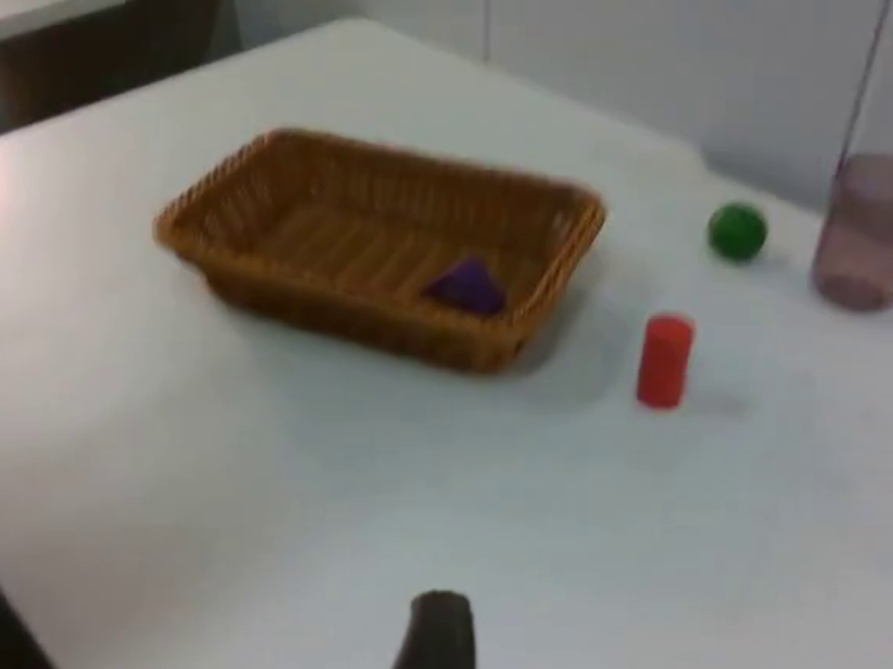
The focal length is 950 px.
At full length, the red cylinder at (670, 332) measures close to 6 centimeters.
The breadth of the red cylinder at (670, 332) is about 3 centimeters.
From the purple block at (465, 288) to the basket at (315, 230) it is 17 centimeters.
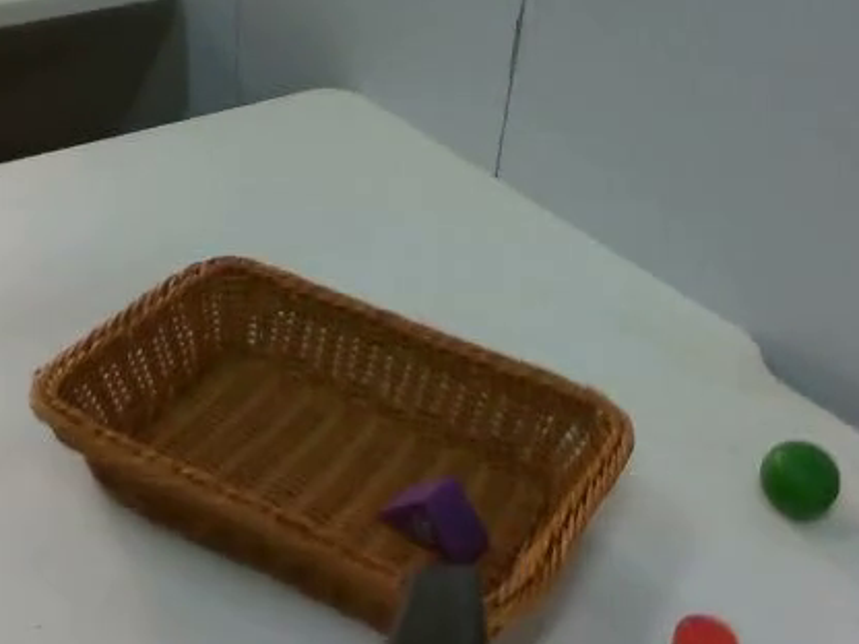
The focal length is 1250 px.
At full length, the purple block at (432, 512) measures close to 6 centimeters.
The breadth of the purple block at (432, 512) is about 4 centimeters.
From the basket at (252, 405) to the purple block at (432, 512) it is 16 centimeters.
